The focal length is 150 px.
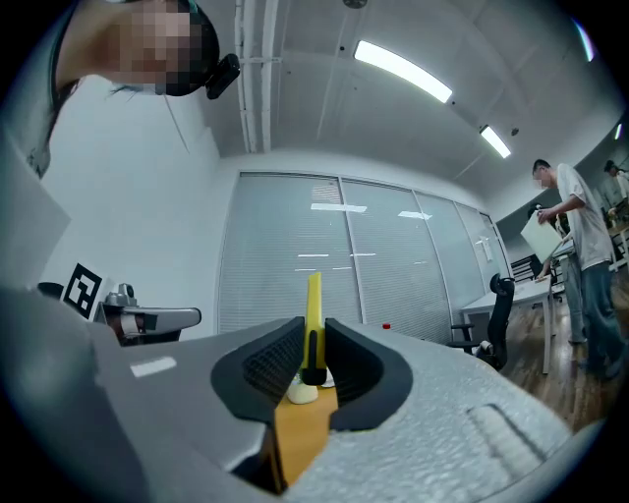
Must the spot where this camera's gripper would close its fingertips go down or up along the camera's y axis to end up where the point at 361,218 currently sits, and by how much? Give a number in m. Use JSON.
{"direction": "up", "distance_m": 0.333}

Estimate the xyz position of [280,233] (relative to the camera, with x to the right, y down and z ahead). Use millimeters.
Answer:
(-282, -117, 1193)

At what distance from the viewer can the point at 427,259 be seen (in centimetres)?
134.5

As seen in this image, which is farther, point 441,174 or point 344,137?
point 441,174

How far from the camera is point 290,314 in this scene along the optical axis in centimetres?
98.1

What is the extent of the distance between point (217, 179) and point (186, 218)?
1.912 feet

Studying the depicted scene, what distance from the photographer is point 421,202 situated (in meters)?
1.660

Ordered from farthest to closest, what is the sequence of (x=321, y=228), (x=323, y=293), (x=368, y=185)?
(x=368, y=185) → (x=321, y=228) → (x=323, y=293)

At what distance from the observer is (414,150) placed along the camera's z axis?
2.170 metres

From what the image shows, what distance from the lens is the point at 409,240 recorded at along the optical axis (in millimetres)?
1391

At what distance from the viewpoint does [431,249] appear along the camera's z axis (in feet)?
4.631

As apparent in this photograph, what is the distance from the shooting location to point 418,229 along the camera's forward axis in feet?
4.832

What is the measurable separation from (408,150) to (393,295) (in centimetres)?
256.8

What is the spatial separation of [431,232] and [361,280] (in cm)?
117.1

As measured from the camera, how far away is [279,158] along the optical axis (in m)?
1.489

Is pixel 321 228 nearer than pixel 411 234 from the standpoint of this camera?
Yes

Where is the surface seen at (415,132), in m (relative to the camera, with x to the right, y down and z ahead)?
(1.694, -1.958, 1.847)

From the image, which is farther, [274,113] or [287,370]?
[274,113]

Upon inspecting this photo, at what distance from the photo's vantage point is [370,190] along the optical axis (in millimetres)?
1554

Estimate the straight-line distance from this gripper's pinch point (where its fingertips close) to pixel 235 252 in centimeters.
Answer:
114.1

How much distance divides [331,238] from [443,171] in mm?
2992

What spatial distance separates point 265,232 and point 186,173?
0.807 meters

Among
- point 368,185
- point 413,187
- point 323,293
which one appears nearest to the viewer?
point 323,293

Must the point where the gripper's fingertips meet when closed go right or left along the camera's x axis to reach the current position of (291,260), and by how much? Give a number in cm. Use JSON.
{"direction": "left", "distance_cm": 17.5}

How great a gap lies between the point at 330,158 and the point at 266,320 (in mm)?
1807

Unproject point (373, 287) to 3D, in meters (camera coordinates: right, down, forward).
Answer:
(0.483, 0.327, 1.150)

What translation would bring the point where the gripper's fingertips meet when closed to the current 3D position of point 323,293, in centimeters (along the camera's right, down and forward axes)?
(7.2, 28.9, 97.5)
